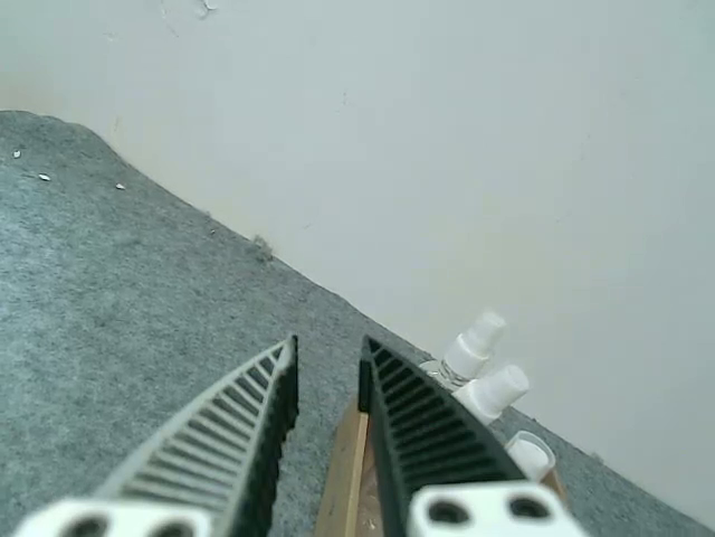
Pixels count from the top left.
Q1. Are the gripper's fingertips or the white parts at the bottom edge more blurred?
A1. The white parts at the bottom edge

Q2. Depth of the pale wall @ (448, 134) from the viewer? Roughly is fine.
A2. Roughly 19 inches.

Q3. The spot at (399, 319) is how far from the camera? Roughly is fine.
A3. Around 23 inches.

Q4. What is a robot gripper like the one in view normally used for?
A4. Grasping and holding objects

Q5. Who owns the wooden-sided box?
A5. Can't tell from the photo

